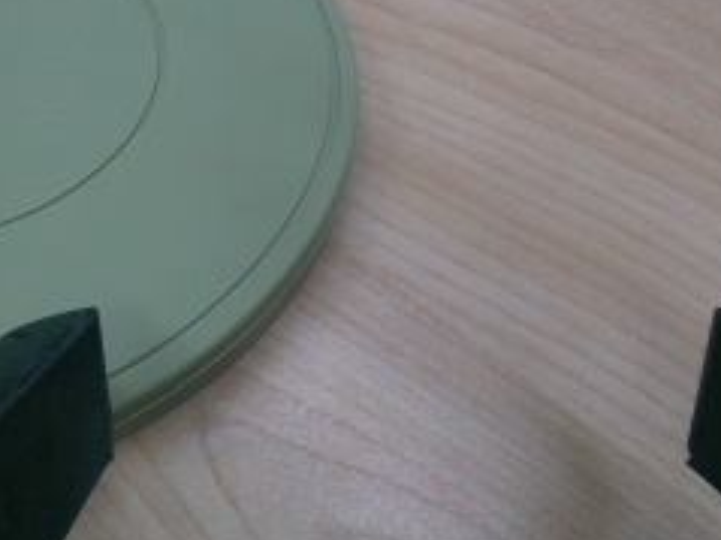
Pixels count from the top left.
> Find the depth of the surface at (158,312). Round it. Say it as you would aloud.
Eleven centimetres.
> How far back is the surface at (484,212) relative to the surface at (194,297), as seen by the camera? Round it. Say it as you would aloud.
Three centimetres.
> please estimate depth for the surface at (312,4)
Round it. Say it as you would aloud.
Fifteen centimetres.
